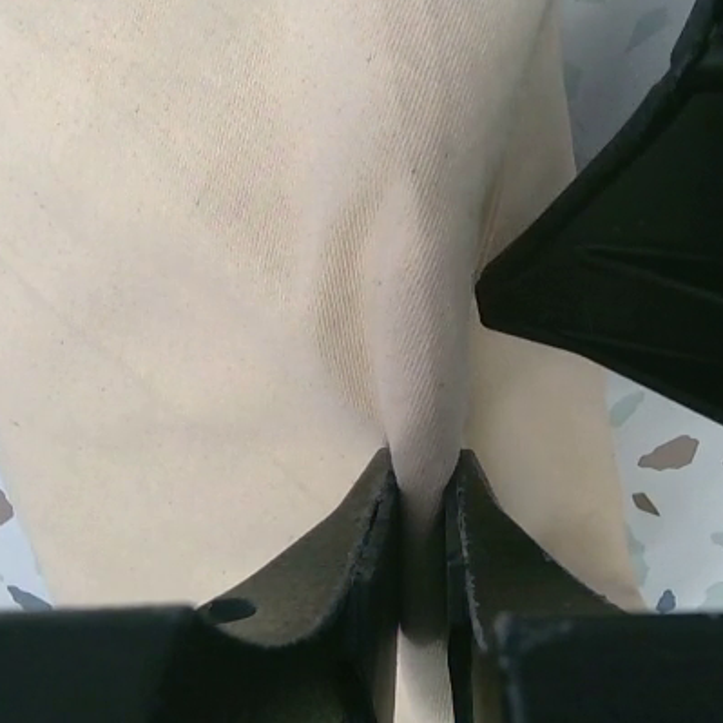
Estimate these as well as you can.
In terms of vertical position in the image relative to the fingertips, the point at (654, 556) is further down.
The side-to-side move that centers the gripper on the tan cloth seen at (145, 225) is 7.4 centimeters to the left.
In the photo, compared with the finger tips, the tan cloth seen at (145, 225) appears higher.
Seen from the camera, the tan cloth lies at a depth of 17.9 centimeters.
